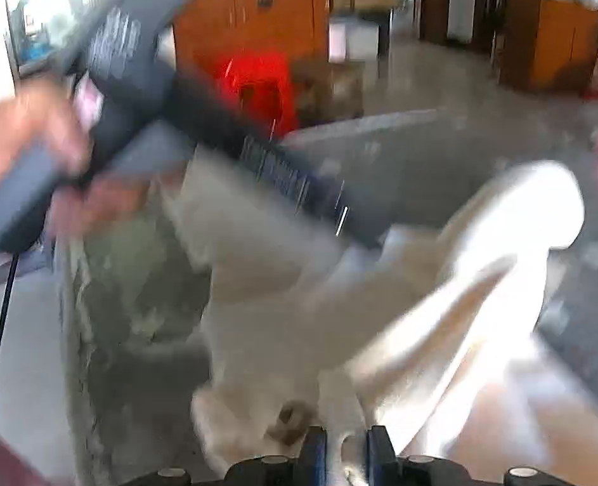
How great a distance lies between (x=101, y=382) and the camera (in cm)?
22.4

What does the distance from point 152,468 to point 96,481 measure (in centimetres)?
2.8

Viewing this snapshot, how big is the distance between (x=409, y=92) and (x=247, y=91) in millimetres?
1568

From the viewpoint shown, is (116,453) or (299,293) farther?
(299,293)

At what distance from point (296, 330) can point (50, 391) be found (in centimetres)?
115.2

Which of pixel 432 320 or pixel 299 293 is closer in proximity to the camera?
pixel 432 320

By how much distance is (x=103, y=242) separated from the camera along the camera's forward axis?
33.8 cm

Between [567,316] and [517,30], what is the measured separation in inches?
135.28

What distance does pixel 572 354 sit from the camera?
8.52 inches

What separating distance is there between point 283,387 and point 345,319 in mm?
42

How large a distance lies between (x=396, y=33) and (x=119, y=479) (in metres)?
4.916

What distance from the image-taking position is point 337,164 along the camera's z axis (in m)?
0.420

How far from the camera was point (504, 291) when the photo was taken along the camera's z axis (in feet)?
0.548

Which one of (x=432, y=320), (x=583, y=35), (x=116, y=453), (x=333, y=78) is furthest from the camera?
(x=583, y=35)

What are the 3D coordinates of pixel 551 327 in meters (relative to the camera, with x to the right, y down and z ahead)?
(0.142, 0.043, 0.235)

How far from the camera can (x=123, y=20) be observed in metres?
0.162

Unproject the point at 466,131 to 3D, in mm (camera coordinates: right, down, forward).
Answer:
(183, -131, 497)

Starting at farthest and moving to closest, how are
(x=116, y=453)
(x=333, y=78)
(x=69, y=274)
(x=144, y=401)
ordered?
1. (x=333, y=78)
2. (x=69, y=274)
3. (x=144, y=401)
4. (x=116, y=453)

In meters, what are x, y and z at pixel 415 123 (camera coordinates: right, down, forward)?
(0.129, -0.140, 0.517)

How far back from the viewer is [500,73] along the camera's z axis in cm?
322.2

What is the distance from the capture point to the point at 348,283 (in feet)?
0.740

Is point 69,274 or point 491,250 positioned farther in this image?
point 69,274

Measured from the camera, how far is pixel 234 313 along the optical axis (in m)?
0.234
